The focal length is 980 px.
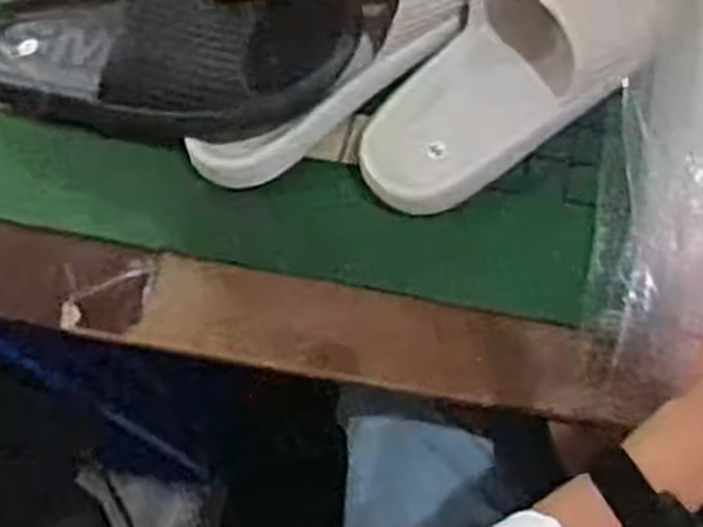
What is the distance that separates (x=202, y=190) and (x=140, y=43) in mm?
106

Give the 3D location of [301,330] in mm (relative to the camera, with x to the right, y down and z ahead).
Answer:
(-30, 41, 620)

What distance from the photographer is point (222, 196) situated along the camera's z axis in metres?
0.69

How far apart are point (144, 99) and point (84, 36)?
0.282 feet

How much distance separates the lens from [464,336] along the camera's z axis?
60.4cm

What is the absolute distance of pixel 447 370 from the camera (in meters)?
0.60

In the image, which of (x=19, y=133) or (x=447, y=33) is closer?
(x=447, y=33)

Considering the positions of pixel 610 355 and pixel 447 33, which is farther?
pixel 447 33

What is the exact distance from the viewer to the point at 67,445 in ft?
2.82

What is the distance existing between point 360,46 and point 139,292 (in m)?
0.22

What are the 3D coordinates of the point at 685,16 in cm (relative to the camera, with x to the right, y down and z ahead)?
(21.4, -15.9, 59.9)

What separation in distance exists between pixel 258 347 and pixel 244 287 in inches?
1.52

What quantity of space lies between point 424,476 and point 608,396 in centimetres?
14.5

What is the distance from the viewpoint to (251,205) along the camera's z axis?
67.8cm

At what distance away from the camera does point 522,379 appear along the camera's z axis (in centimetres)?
58.7

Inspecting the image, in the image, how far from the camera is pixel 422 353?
60.4cm

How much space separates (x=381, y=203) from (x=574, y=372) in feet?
0.58

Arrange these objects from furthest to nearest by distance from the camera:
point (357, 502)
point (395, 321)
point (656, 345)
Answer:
point (357, 502) → point (395, 321) → point (656, 345)

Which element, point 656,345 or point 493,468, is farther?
point 493,468

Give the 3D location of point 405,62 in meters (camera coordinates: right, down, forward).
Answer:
(0.036, -0.135, 0.652)

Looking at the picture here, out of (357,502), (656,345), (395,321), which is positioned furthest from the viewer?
(357,502)

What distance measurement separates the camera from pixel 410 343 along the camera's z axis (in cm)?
60.7

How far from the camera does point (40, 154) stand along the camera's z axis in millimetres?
729
